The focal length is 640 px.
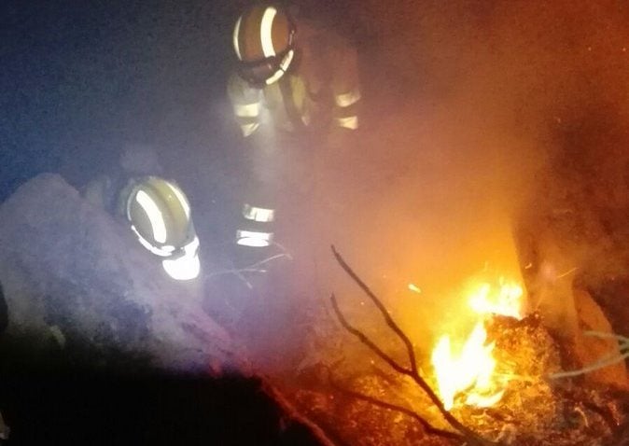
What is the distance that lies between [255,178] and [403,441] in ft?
8.36

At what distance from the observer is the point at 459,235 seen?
4824 millimetres

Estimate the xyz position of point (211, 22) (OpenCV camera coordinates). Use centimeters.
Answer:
(-96, -187, 603)

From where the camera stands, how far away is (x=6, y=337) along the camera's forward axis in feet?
10.1

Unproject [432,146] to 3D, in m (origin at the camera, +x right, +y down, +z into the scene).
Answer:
(1.03, -0.66, 5.62)

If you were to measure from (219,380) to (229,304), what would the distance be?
203cm

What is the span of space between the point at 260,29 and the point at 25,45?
2179 mm

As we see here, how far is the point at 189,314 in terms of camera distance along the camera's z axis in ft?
9.93

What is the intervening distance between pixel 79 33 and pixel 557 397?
470 cm

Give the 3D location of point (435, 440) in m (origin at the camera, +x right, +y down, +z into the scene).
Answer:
(0.62, 1.12, 3.31)

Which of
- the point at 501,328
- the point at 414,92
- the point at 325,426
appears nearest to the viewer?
the point at 325,426

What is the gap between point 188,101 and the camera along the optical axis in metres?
6.08

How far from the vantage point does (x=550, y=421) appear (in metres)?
3.45

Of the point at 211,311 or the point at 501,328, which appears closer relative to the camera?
the point at 501,328

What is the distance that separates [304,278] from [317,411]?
167 cm

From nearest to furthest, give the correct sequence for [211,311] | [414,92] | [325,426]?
[325,426] < [211,311] < [414,92]

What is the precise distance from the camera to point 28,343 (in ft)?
9.98

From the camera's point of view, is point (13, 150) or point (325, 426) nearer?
point (325, 426)

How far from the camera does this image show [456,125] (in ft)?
18.7

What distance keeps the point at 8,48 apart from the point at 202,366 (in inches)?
146

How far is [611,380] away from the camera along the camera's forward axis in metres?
3.70

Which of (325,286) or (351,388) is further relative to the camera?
(325,286)

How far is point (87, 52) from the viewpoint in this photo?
5625mm
